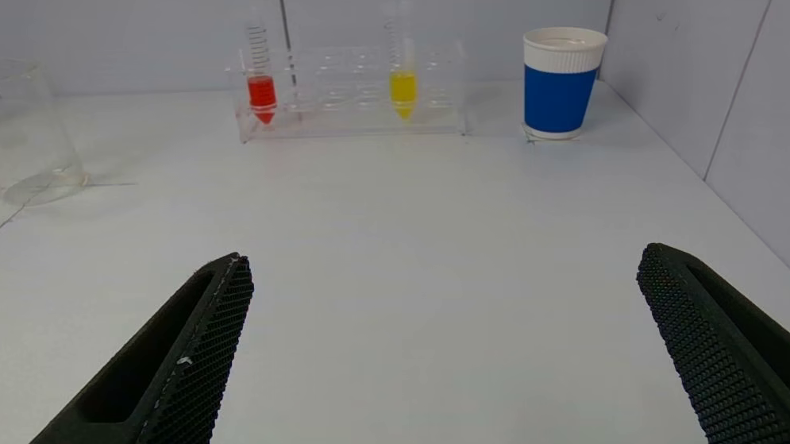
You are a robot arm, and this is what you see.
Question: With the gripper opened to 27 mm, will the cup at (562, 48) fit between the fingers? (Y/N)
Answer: N.

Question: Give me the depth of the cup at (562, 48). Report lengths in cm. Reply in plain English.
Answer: Looking through the camera, the cup at (562, 48) is about 46.0 cm away.

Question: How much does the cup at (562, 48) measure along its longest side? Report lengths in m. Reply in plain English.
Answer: Tip to tip, the cup at (562, 48) measures about 0.110 m.

